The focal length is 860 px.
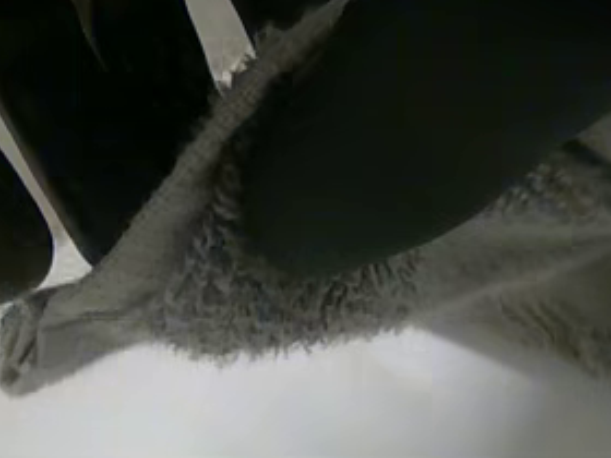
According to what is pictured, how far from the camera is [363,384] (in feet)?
1.013

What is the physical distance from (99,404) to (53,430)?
1.44 inches

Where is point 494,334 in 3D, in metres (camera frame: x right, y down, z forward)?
(0.060, 0.035, 0.281)

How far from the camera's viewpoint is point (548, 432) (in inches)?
9.47

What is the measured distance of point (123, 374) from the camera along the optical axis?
44.6 centimetres

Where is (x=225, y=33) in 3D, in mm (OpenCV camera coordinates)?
(-69, -167, 744)

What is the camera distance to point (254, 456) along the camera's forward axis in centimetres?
32.0

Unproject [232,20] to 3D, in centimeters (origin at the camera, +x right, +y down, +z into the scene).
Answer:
(-6.4, -17.7, 74.4)

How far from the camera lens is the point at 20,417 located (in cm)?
49.4

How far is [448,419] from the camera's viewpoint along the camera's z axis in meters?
0.269

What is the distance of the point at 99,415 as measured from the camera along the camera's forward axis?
0.428 meters

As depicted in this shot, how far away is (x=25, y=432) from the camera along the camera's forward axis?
47.6 cm

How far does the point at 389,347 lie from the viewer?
0.314 metres

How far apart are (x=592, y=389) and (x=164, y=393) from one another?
0.715ft
